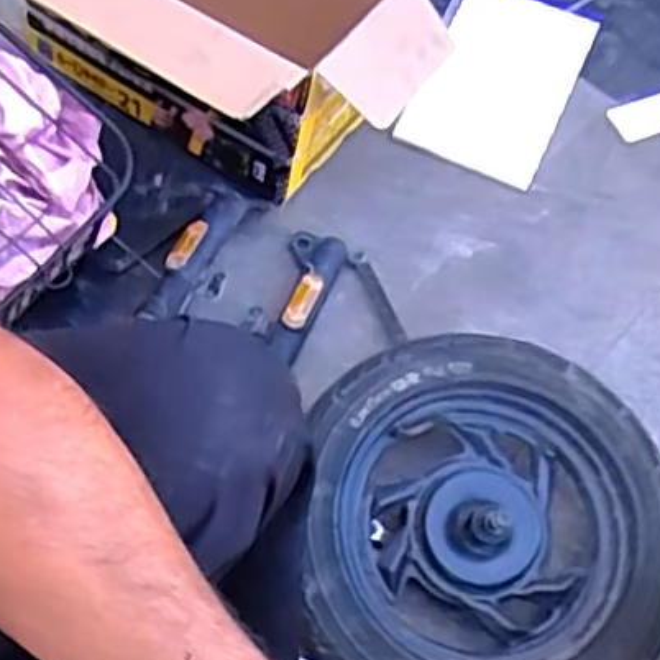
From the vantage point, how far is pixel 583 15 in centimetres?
143.2

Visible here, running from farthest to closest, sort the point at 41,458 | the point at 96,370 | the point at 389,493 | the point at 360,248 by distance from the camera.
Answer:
the point at 360,248 → the point at 389,493 → the point at 96,370 → the point at 41,458

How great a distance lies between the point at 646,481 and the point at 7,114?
2.318 feet

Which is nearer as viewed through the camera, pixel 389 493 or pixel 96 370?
pixel 96 370

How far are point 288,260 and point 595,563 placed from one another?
463mm

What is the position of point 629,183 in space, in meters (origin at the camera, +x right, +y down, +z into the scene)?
(0.365, -0.179, 1.291)

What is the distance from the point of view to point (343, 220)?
3.957 ft

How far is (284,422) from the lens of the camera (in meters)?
0.478

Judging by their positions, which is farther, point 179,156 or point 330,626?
point 179,156

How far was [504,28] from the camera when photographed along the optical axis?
55.31 inches

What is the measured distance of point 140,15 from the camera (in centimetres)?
100.7

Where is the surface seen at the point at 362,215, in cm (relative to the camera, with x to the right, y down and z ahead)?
(3.5, -13.6, 121.5)

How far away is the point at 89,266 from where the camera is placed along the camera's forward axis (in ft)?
3.602

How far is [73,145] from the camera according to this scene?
98.1cm

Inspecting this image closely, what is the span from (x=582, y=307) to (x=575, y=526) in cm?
26.7

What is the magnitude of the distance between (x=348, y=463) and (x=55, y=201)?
15.02 inches

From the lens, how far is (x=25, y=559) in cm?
37.1

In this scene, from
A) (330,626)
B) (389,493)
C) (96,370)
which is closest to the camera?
(96,370)

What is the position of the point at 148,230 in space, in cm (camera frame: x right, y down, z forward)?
(-21.1, -11.4, 112.5)

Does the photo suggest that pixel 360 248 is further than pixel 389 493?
Yes

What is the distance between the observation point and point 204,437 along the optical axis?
44.8cm

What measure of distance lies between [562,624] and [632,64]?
0.841 m

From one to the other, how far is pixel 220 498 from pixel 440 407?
0.531 metres
